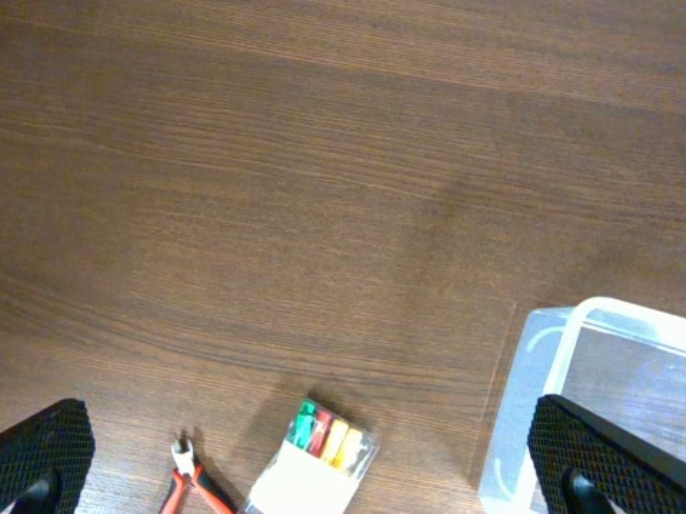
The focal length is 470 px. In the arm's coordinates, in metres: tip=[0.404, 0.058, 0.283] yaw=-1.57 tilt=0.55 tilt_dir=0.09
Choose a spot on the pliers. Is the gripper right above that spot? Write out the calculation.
Pliers: pixel (190, 476)
Going straight down, the gripper lands at: (331, 331)
Gap right in the picture ≈ -0.112 m
Gap up in the picture ≈ -0.117 m
Picture right, in the arm's axes = (cos(yaw), sin(yaw)) = (cos(-1.57), sin(-1.57)) = (0.001, -1.000)
Picture up, in the arm's axes = (-sin(yaw), cos(yaw)) = (1.000, 0.001)
Move = gap right × picture right + gap up × picture up = -0.112 × (0.001, -1.000) + (-0.117) × (1.000, 0.001) = (-0.117, 0.112) m
Goal = tip + move = (0.404, 0.058) + (-0.117, 0.112) = (0.287, 0.170) m
Distance to move = √((-0.117)² + 0.112²) = 0.162 m
Lined up (within 0.02 m)? 0.162 ≥ 0.02, so no
